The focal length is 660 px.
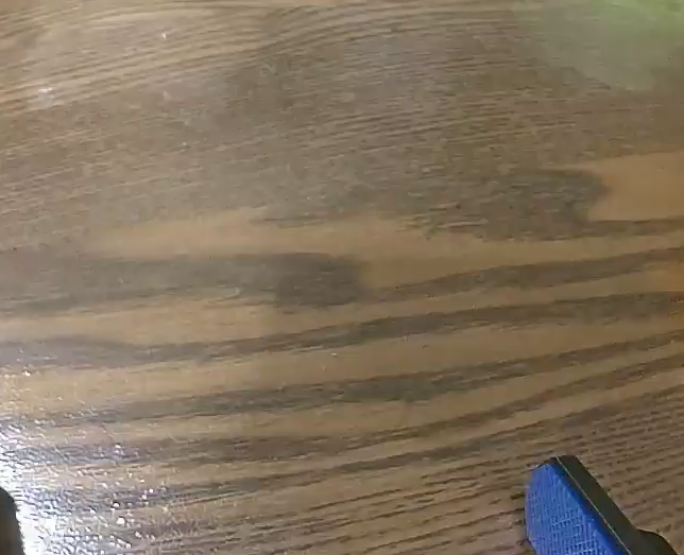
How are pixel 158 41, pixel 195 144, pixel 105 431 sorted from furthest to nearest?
pixel 158 41
pixel 195 144
pixel 105 431

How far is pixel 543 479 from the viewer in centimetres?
10.9

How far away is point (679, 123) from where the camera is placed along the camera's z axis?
200 millimetres

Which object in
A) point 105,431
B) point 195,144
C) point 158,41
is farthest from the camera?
point 158,41

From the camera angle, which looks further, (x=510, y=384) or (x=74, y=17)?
(x=74, y=17)

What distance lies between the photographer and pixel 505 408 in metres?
0.131

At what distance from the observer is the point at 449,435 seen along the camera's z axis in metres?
0.125

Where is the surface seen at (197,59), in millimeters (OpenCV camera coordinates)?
(-43, -66, 187)

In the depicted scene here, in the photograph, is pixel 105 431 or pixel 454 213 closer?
pixel 105 431

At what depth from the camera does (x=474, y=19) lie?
0.220 m

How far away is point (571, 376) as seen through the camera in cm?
13.7

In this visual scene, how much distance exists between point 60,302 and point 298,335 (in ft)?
0.171

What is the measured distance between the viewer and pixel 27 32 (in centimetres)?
19.0

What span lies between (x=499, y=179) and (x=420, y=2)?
0.090 m

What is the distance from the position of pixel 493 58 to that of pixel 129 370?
15.3 centimetres

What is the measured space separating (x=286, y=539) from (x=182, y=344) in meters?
0.045

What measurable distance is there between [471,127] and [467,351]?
0.242 feet

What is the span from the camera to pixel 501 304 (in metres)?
0.146

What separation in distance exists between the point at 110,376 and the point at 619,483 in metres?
0.106

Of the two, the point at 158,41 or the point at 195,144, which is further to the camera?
the point at 158,41

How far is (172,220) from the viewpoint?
0.489 feet

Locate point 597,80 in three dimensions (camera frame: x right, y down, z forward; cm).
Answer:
(9.0, -6.7, 20.7)

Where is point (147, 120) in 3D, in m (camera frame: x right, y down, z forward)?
(-0.052, -0.043, 0.169)
